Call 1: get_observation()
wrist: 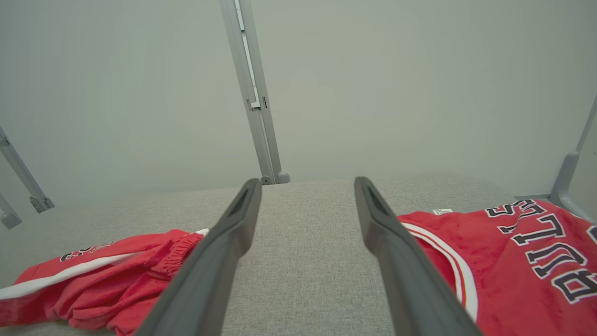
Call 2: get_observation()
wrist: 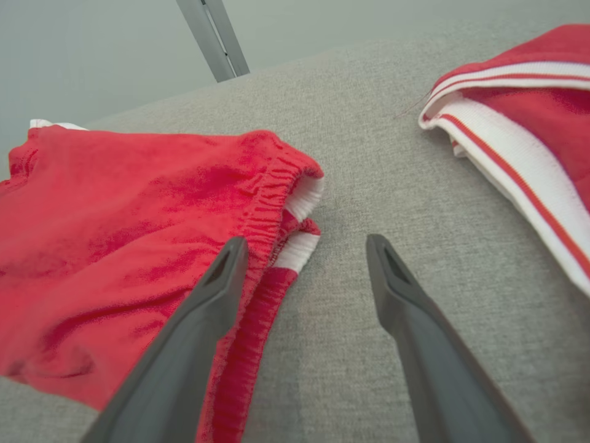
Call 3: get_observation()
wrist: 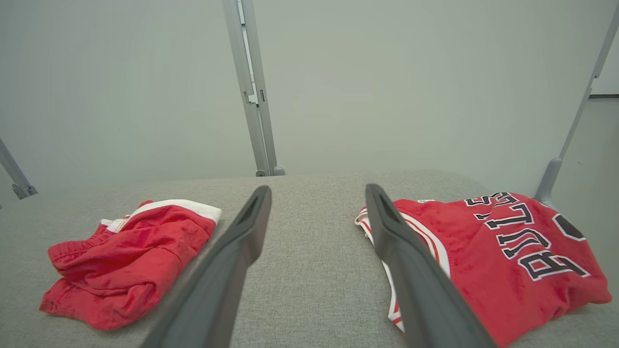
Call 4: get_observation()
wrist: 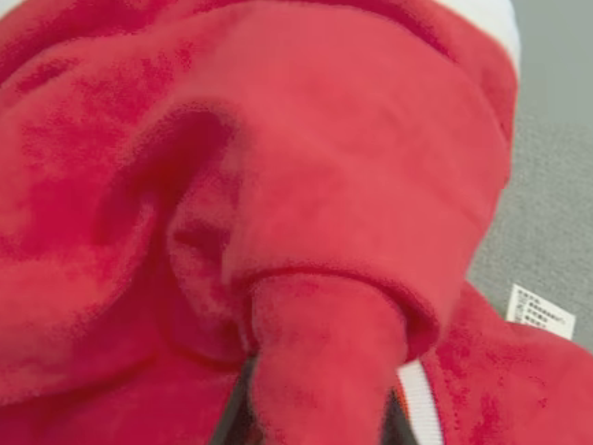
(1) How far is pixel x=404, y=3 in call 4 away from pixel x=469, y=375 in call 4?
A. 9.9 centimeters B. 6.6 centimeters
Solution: A. 9.9 centimeters
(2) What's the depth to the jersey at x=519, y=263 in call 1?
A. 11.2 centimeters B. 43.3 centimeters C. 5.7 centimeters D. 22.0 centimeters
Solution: D. 22.0 centimeters
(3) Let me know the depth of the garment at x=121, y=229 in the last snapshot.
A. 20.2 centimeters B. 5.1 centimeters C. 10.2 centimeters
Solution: C. 10.2 centimeters
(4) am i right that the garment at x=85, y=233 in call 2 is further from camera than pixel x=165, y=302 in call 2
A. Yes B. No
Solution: A. Yes
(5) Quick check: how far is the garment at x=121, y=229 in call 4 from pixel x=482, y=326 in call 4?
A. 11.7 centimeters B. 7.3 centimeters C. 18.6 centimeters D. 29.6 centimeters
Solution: A. 11.7 centimeters
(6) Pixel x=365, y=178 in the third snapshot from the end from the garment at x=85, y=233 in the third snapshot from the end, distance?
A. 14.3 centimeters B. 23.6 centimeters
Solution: A. 14.3 centimeters
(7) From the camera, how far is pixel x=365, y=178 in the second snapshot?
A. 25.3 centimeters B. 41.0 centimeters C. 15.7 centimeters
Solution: C. 15.7 centimeters
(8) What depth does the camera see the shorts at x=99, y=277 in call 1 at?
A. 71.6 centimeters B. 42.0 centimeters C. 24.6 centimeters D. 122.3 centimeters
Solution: C. 24.6 centimeters
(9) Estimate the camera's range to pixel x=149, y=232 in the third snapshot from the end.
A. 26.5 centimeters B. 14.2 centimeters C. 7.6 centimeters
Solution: B. 14.2 centimeters
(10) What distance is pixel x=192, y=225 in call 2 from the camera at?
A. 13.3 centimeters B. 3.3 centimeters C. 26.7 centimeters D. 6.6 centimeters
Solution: A. 13.3 centimeters
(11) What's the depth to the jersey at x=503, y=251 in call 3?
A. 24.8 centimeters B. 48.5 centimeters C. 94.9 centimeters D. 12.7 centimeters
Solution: A. 24.8 centimeters
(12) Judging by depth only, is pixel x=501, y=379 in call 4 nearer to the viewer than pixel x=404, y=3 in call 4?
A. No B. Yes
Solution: A. No
